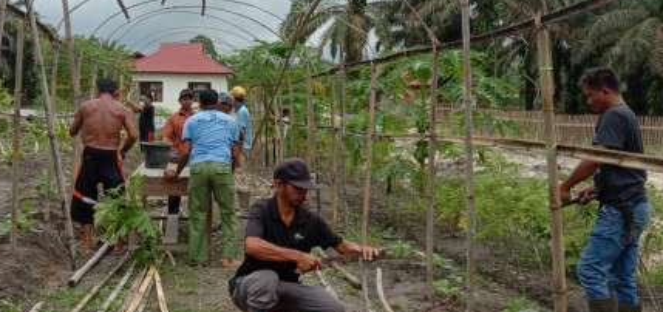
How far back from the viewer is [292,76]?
1372cm

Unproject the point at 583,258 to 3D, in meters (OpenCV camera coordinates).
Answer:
(1.52, 0.62, 3.88)

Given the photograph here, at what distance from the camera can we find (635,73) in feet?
88.4

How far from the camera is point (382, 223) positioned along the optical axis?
27.8 ft

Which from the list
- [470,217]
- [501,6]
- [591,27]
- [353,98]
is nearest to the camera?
[470,217]

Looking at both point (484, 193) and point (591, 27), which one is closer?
point (484, 193)

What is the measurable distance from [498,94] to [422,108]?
98 centimetres

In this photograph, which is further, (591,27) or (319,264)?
(591,27)

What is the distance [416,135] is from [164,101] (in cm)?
3890

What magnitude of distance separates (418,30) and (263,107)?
752 inches

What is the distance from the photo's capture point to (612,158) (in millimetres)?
3056

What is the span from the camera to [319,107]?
43.4 feet

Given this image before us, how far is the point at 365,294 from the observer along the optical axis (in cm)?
368

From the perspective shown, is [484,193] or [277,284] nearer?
[277,284]

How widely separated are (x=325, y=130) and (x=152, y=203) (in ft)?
10.0

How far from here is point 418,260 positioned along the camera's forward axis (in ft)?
21.3

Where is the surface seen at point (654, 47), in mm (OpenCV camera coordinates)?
(12545, -4263, 24767)

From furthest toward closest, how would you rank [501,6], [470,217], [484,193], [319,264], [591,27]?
1. [501,6]
2. [591,27]
3. [484,193]
4. [470,217]
5. [319,264]

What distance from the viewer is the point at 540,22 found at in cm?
351

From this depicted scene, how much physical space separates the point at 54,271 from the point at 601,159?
481cm

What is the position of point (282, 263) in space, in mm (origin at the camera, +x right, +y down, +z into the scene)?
(-317, 682, 3936)

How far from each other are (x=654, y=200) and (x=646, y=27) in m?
23.4

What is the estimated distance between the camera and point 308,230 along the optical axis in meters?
3.89
